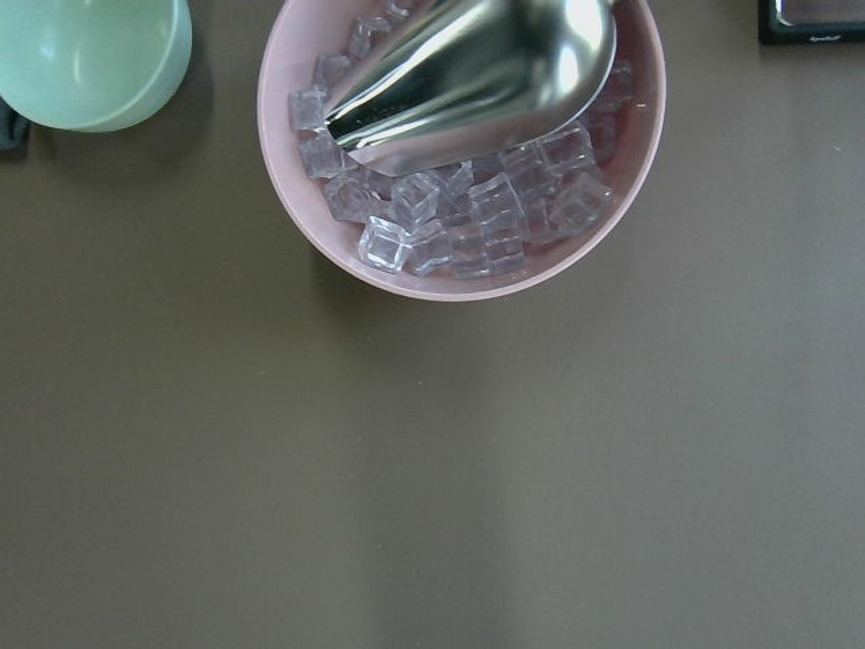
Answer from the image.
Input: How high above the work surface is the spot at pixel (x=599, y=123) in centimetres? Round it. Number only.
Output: 5
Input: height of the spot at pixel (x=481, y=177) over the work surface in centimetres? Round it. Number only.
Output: 5
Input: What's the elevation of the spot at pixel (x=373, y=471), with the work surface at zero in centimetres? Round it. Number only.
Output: 0
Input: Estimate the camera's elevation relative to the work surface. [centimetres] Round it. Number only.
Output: 39
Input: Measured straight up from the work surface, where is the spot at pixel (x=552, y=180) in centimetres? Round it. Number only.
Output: 5
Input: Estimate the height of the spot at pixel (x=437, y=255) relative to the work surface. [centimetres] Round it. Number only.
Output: 5
